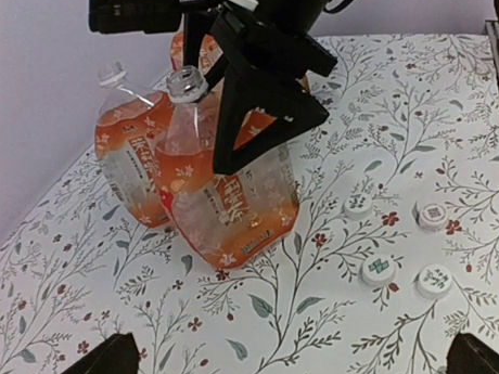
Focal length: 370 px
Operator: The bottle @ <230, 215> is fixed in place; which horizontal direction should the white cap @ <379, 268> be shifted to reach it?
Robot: left
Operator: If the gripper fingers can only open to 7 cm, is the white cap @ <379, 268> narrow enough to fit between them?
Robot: yep
